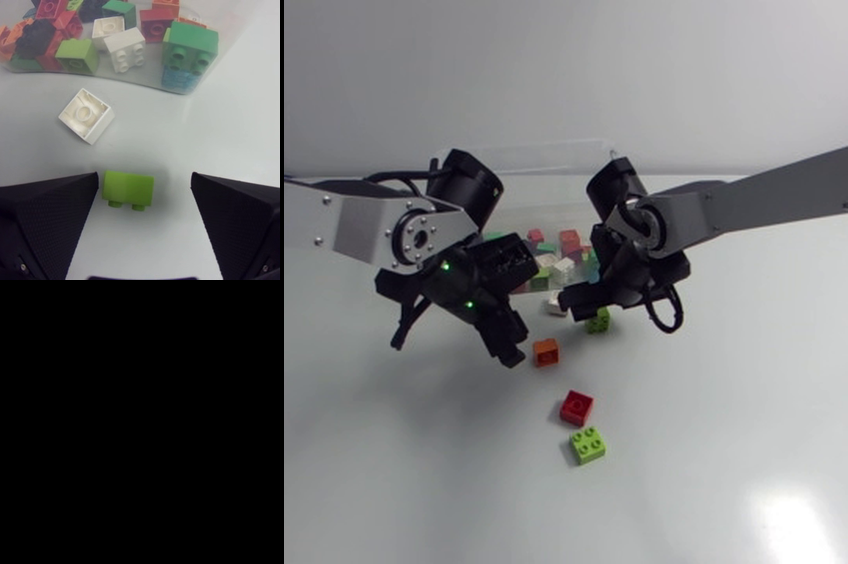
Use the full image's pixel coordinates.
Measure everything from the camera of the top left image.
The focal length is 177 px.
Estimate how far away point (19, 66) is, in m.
0.15
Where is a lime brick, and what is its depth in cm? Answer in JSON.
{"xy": [128, 189], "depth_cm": 10.5}
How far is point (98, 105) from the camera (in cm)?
13.3
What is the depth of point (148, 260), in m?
0.12
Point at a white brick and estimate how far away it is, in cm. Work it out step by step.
Location: (86, 116)
Edge pixels: (74, 131), (100, 99)
Size in pixels = √((100 - 74)² + (131 - 99)²) = 41 px
True size ≈ 3.2 cm
Depth = focal length × true size / size in pixels = 177 × 3.2 / 41 = 13.8 cm
